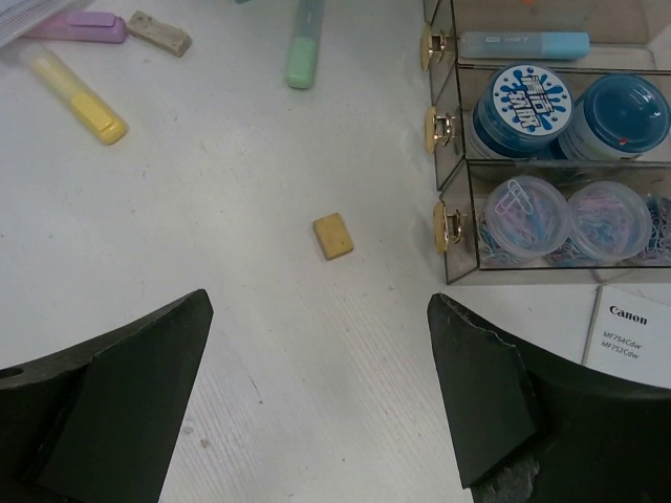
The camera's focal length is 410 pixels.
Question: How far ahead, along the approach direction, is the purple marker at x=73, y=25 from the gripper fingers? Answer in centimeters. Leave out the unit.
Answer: 30.0

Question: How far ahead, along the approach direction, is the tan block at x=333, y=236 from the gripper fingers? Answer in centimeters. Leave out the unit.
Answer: 13.6

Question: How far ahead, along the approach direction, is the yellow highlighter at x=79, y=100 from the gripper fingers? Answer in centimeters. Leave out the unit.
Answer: 23.2

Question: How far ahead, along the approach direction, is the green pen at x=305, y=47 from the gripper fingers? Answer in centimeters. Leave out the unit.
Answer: 29.1

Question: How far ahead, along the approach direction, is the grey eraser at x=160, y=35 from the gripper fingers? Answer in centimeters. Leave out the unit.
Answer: 30.1

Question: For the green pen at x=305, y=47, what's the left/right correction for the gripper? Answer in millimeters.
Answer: left 23

